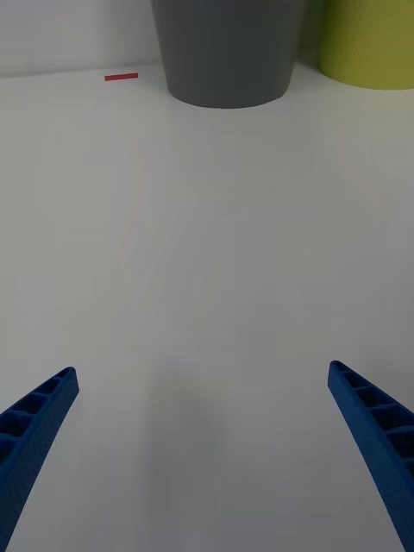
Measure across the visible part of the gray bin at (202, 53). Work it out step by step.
Actual size ≈ 15.0 cm
Edges: (161, 53), (295, 53)
Size in the image = 295 - 161 = 134 px
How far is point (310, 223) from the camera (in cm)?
24.9
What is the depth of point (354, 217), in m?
0.252
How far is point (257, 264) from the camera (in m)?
0.223
